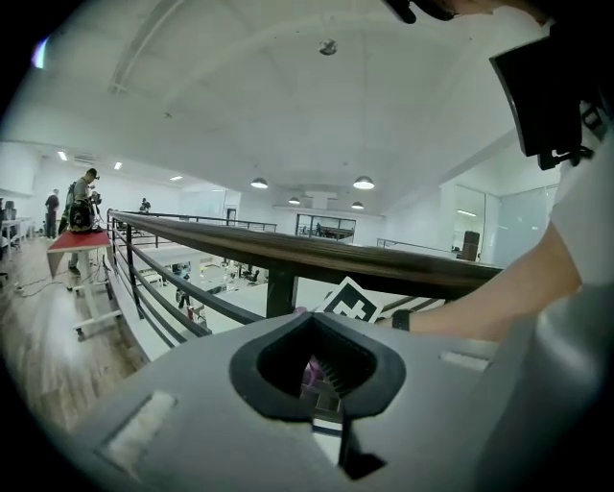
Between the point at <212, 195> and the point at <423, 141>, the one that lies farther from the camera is the point at <212, 195>.
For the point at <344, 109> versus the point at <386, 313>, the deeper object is the point at <344, 109>.
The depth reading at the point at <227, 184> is 4.40 meters.
